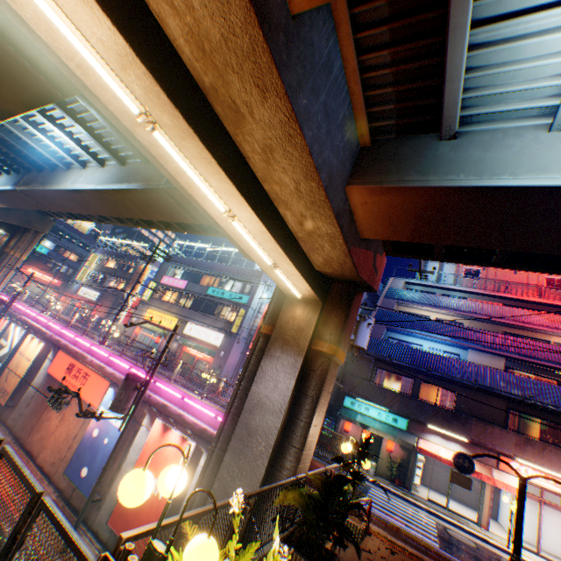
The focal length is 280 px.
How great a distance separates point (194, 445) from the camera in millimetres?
12055

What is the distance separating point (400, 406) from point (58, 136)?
78.8 ft

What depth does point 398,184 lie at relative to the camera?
5.95 meters

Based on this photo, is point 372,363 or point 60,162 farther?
point 372,363

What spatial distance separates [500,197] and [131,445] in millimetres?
17569

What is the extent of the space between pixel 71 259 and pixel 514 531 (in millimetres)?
71929

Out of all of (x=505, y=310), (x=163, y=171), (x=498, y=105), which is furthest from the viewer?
(x=505, y=310)

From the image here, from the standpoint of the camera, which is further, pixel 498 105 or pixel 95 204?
pixel 95 204

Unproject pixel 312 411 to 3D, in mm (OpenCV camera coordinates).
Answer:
(1053, 4314, 9234)

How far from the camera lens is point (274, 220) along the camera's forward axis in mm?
6836

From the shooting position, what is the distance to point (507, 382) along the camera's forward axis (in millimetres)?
17344

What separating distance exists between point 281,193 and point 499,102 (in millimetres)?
4435

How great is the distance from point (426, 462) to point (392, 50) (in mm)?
27255

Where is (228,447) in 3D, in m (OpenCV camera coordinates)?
(-1.74, 5.56, 9.34)

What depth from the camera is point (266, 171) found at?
5699 mm

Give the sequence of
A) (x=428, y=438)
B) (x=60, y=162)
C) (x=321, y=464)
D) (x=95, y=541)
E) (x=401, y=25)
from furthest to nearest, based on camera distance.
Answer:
1. (x=428, y=438)
2. (x=60, y=162)
3. (x=95, y=541)
4. (x=321, y=464)
5. (x=401, y=25)

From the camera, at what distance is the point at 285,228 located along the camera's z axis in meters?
7.31

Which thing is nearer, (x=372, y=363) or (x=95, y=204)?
(x=95, y=204)

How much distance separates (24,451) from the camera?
16.8 m

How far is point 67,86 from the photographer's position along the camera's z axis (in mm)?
6871

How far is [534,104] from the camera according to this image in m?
5.04

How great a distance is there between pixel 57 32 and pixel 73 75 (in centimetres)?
186

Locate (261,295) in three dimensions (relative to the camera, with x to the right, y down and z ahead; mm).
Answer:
(-1997, 1625, 29719)
